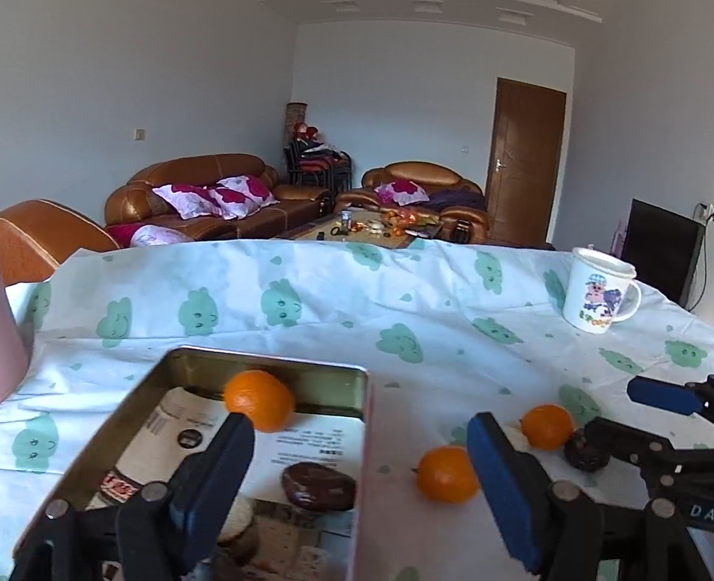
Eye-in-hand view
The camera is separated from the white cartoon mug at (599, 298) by 39.5 centimeters.
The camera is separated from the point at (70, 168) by 177.0 centimeters.
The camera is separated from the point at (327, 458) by 21.3 centimeters.
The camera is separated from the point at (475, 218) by 333.4 centimeters.
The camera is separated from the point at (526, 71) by 348.8 centimeters.
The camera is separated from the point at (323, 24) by 388.1 centimeters.
